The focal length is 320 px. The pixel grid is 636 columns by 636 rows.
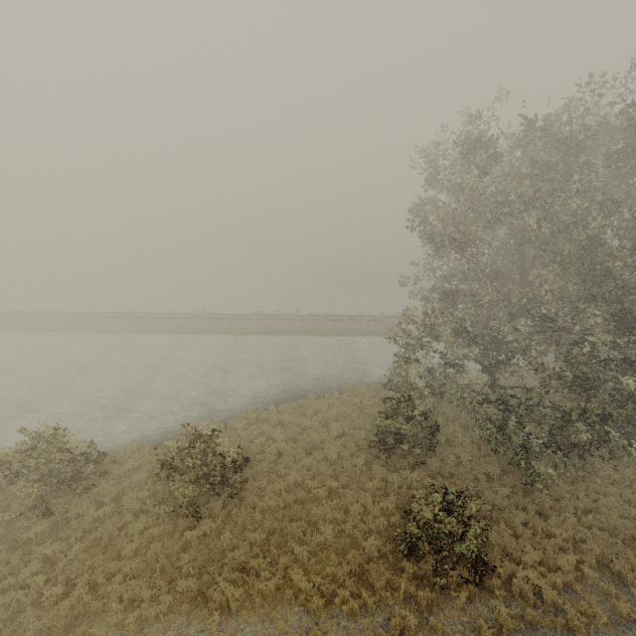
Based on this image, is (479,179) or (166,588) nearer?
(166,588)

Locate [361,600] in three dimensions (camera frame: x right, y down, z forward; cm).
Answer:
(121, 790, 888)

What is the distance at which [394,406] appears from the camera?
14906mm

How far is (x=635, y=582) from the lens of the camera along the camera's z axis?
31.7 ft

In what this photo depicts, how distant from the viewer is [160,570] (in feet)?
32.4

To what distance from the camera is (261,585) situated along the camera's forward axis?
9.12 metres

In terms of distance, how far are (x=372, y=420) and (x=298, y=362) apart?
955cm

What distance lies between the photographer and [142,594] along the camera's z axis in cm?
908

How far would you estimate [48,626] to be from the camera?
8.38 metres

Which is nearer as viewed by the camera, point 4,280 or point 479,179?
point 479,179

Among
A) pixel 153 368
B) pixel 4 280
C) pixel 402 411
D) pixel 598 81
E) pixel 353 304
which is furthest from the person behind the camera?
pixel 4 280

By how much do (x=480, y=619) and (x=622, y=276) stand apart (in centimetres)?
1112

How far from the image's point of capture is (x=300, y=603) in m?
9.07

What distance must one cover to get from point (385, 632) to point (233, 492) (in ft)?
22.5

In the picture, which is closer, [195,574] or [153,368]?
[195,574]

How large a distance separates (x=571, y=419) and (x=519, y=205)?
25.3 ft

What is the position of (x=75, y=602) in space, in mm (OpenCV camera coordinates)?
(-6757, 7918, 8844)

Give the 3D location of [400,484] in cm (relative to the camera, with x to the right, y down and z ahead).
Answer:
(348, 698, 1334)

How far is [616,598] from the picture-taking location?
941 cm

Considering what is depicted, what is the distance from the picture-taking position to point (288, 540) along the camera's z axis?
36.1 feet

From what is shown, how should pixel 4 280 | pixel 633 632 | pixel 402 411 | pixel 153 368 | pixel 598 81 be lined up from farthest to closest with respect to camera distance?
pixel 4 280
pixel 153 368
pixel 402 411
pixel 598 81
pixel 633 632
